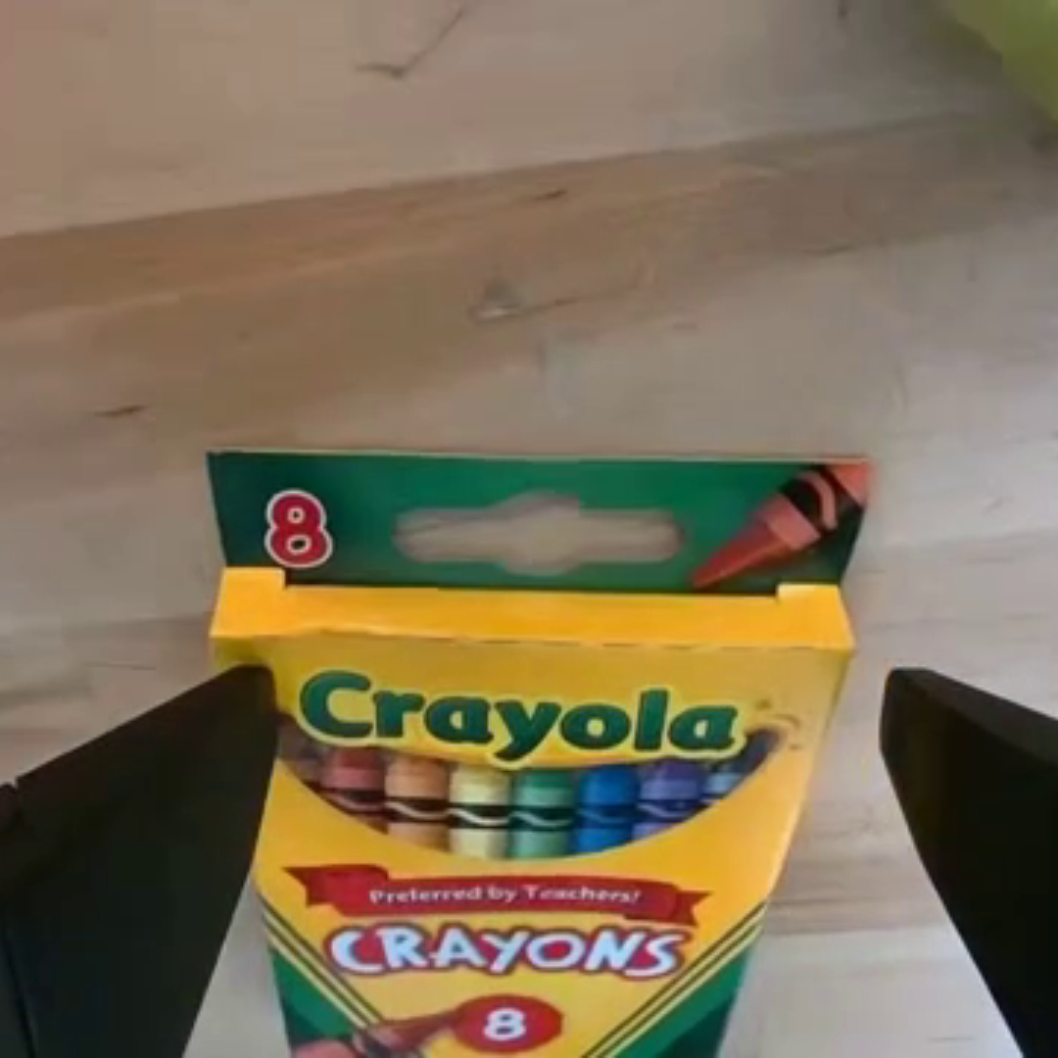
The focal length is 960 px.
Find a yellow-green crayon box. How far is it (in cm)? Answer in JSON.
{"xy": [559, 709], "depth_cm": 10.3}
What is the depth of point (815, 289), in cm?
8.7
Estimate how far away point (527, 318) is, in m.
0.088
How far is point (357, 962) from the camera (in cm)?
12.7
